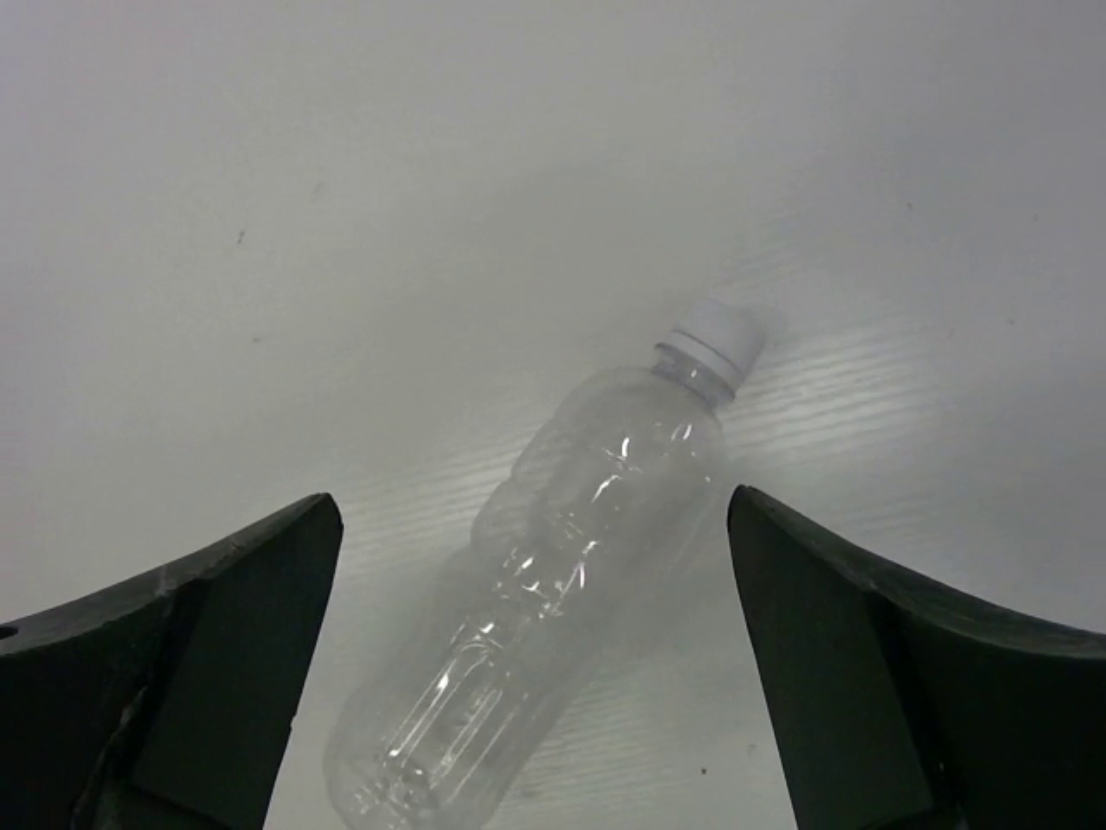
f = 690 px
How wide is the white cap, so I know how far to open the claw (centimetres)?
Around 3.2 cm.
